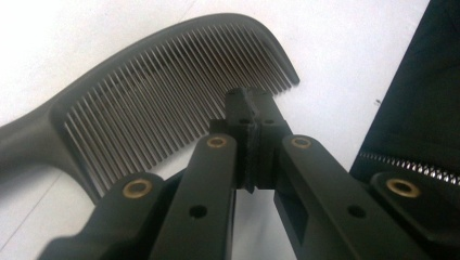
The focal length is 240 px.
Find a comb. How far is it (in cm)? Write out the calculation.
Position in the image: (135, 111)
Edge pixels: (46, 163), (269, 31)
Size in pixels = √((269 - 46)² + (163 - 31)²) = 259 px
Real size ≈ 11.5 cm
Distance from the camera = focal length × real size / size in pixels = 240 × 11.5 / 259 = 10.7 cm
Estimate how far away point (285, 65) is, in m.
0.116
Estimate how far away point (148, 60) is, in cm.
10.5
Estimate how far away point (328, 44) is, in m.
0.125
